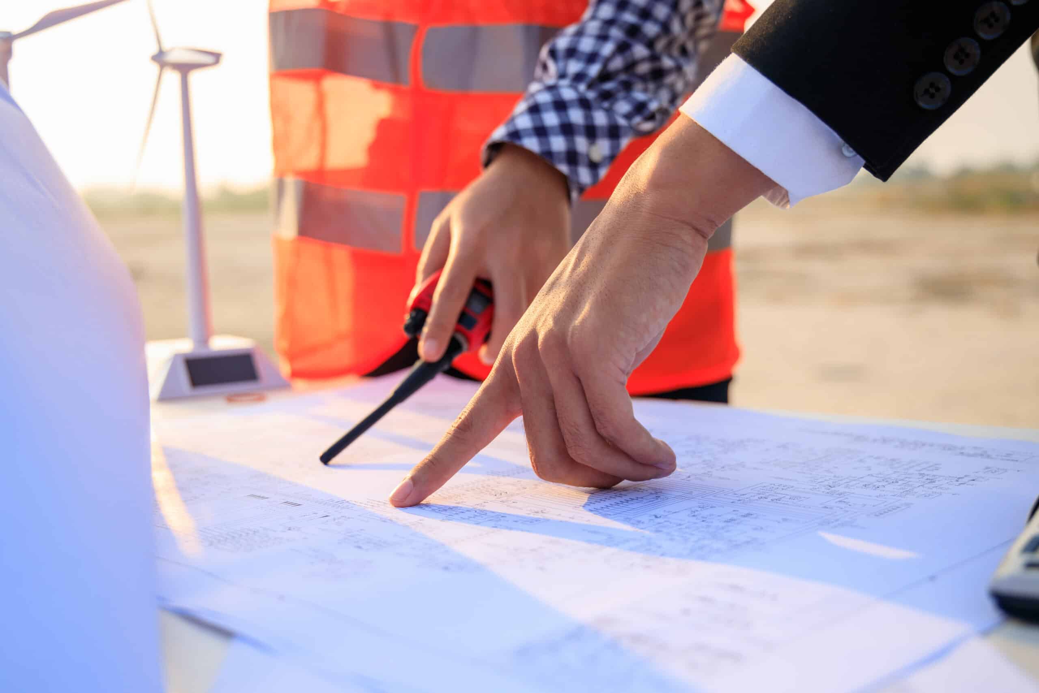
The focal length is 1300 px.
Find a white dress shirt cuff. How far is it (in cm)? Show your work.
Pixel: (771, 133)
Opposite edges: (704, 81), (841, 185)
Size in the image = √((841 - 704)² + (185 - 81)²) = 172 px
Physical size ≈ 8.7 cm
Depth = focal length · physical size / size in the image = 1300 · 8.7 / 172 = 65.8 cm
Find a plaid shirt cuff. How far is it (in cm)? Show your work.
Pixel: (564, 134)
Opposite edges: (503, 123), (624, 147)
Size in the image = √((624 - 503)² + (147 - 123)²) = 123 px
Physical size ≈ 9.2 cm
Depth = focal length · physical size / size in the image = 1300 · 9.2 / 123 = 97.2 cm
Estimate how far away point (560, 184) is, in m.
0.981
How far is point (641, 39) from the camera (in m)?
1.019
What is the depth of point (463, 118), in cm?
113.9
